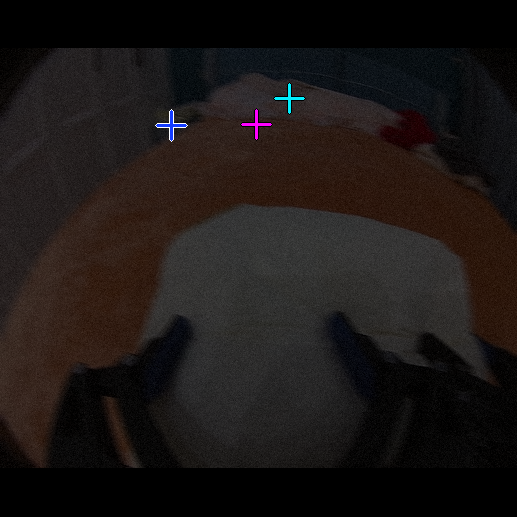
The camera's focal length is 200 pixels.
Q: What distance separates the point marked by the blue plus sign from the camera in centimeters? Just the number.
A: 114.3
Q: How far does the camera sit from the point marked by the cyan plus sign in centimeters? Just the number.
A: 75.6
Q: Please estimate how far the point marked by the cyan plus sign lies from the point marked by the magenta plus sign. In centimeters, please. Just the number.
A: 30.1
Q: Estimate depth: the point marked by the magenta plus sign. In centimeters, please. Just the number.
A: 71.5
